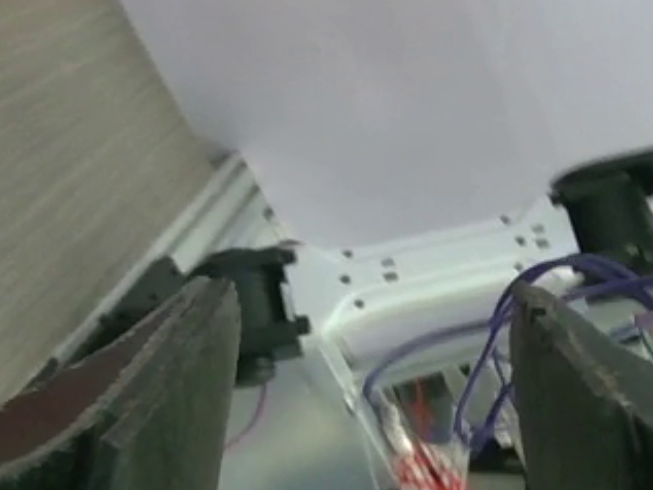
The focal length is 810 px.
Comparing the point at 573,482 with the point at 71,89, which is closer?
the point at 573,482

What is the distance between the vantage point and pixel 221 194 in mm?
806

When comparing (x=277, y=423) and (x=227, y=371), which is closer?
(x=227, y=371)

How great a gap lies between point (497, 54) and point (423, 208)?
0.18 metres

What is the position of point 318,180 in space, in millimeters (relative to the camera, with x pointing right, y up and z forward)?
(-8, 69, 860)

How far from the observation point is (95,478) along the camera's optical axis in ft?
0.26

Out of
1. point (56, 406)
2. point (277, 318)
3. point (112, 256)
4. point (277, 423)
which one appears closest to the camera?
point (56, 406)

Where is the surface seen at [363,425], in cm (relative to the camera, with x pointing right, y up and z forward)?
(4.3, -20.1, 91.6)

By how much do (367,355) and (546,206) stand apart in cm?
42.2

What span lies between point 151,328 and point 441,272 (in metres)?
0.42

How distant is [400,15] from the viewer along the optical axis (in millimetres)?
757

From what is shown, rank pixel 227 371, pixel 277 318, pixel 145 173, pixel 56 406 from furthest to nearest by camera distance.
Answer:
pixel 145 173 > pixel 277 318 > pixel 227 371 > pixel 56 406

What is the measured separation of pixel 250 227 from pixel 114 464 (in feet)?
2.47

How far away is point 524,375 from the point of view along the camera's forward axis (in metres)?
0.13

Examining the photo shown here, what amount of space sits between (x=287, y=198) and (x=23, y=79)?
338 mm

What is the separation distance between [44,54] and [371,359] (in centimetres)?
48.4

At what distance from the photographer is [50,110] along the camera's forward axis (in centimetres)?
61.9

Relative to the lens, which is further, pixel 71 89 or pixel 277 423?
pixel 277 423

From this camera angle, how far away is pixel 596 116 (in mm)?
768

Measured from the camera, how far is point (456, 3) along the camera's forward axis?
74.1 centimetres

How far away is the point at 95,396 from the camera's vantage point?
93mm

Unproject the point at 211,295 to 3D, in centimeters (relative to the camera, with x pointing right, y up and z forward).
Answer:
(-1.9, -0.8, 13.5)

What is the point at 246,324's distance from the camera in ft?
1.69
